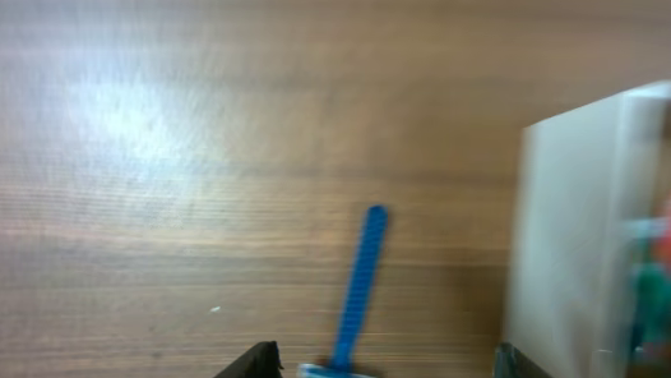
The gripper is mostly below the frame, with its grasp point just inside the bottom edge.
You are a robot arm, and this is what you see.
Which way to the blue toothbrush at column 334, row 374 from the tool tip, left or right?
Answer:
left
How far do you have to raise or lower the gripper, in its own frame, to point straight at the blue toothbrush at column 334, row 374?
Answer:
It's 134 mm down.
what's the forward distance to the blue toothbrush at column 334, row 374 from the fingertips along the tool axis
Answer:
121 mm in the pointing direction.
